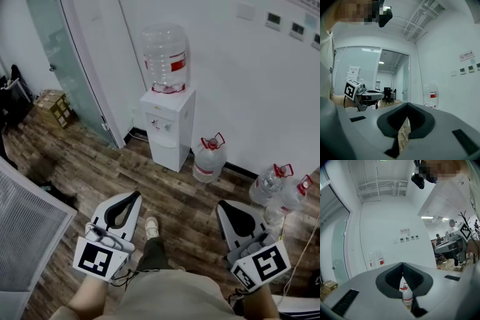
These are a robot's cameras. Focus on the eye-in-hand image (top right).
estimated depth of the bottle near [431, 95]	0.6 meters
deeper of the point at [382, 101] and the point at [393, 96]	The point at [393, 96]
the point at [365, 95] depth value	0.2 meters
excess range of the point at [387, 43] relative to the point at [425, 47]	0.3 meters
